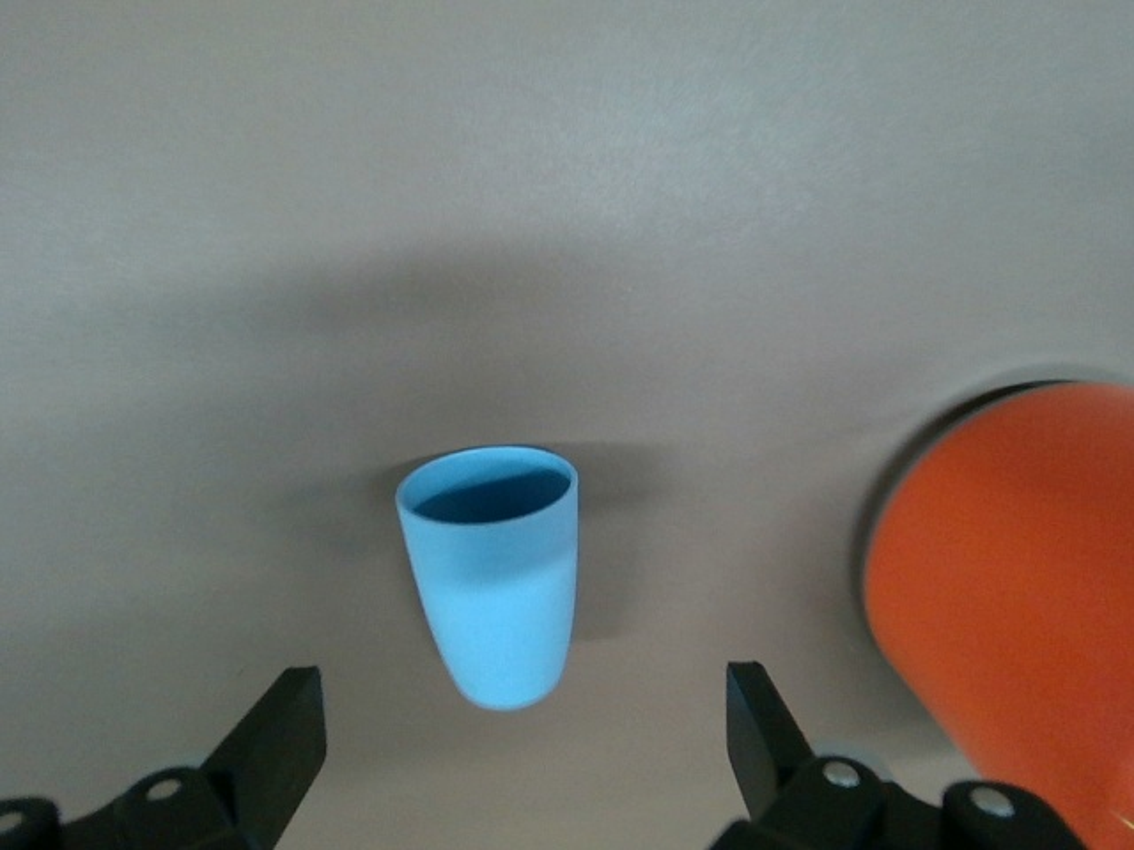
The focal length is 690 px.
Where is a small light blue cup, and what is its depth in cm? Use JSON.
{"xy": [482, 615], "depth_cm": 27.9}
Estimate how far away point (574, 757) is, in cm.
37.6
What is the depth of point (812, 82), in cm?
27.3
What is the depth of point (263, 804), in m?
0.12
